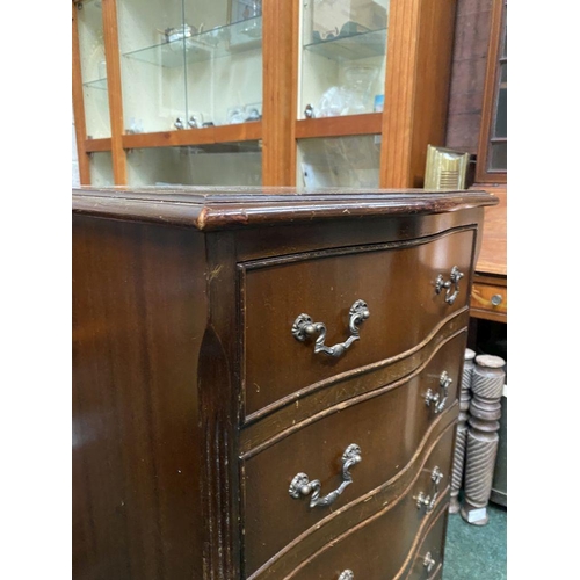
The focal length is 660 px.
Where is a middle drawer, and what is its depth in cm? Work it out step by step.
Pixel: (326, 449)
Opposite edges: (245, 530), (463, 349)
Size in pixels = sqrt((463 - 245)^2 + (530 - 349)^2) = 283 px
Physical size: about 37.1 cm
Depth = focal length * physical size / size in pixels = 660 * 37.1 / 283 = 86.5 cm
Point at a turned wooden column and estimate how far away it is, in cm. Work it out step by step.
Pixel: (483, 436)
Opposite edges: (473, 524), (490, 355)
Size in pixels = sqrt((490 - 473)^2 + (524 - 355)^2) = 170 px
Physical size: about 38.8 cm
Depth = focal length * physical size / size in pixels = 660 * 38.8 / 170 = 150.6 cm
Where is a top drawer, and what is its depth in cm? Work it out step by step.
Pixel: (331, 305)
Opposite edges: (243, 354), (472, 252)
Size in pixels = sqrt((472 - 243)^2 + (354 - 252)^2) = 251 px
Physical size: about 31.3 cm
Depth = focal length * physical size / size in pixels = 660 * 31.3 / 251 = 82.3 cm
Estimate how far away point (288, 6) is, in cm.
153.5
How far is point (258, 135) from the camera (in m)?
1.656
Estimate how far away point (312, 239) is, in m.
0.774
